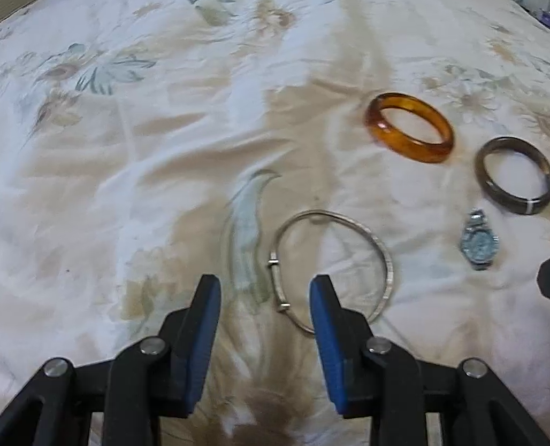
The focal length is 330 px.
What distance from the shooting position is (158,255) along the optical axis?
0.458ft

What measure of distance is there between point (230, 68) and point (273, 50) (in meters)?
0.053

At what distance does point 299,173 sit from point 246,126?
0.042 metres

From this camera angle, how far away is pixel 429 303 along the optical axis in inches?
6.25

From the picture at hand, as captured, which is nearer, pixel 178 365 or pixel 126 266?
pixel 178 365

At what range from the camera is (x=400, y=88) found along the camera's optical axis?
0.266m

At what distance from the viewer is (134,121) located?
0.201m

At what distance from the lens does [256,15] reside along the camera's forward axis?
343mm

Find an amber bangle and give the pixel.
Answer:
(410,134)

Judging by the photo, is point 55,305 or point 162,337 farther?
point 55,305

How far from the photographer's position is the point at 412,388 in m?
0.065

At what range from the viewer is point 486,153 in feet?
0.733

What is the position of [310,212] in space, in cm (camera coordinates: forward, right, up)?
(18.2, 2.0, 0.6)

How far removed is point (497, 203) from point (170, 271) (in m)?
0.222

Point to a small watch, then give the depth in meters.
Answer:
[478,240], 0.179 meters

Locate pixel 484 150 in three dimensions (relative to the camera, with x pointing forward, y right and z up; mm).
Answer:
(224, 172, 56)

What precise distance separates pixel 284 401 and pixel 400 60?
12.85 inches

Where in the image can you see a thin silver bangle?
(332, 268)

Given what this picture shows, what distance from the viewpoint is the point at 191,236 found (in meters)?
0.151

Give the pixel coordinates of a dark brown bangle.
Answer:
(514, 175)

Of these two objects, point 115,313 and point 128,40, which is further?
point 128,40
